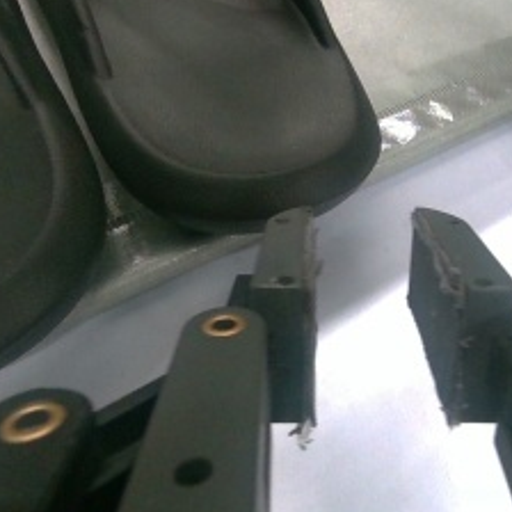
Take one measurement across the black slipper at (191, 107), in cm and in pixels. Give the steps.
True size ≈ 9.0 cm
Opposite edges: (81, 107), (371, 107)
Size in the image = 371 - 81 = 290 px
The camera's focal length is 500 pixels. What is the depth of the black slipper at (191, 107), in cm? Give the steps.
Distance = focal length · true size / size in the image = 500 · 9.0 / 290 = 15.5 cm
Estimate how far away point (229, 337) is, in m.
0.073
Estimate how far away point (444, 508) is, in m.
0.121
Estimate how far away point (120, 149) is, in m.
0.140
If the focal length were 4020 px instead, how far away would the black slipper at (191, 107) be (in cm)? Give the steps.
Distance = focal length · true size / size in the image = 4020 · 9.0 / 290 = 124.8 cm
